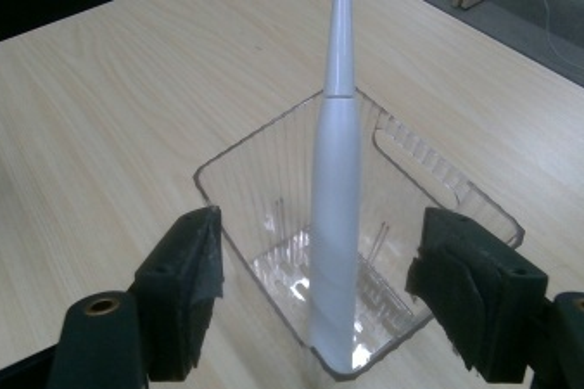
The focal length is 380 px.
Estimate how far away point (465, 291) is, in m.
0.079
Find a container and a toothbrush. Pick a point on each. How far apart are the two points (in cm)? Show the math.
Container: at (253, 180), depth ≈ 19.7 cm
Toothbrush: at (336, 161), depth ≈ 17.0 cm
Offset across the image ≈ 4.0 cm
Depth offset = 19.7 - 17.0 = 2.7 cm
Total distance = sqrt(offset across the image^2 + depth offset^2) = sqrt(4.0^2 + 2.7^2) = 4.8 cm
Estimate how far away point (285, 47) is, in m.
0.391
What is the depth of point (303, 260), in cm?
25.9
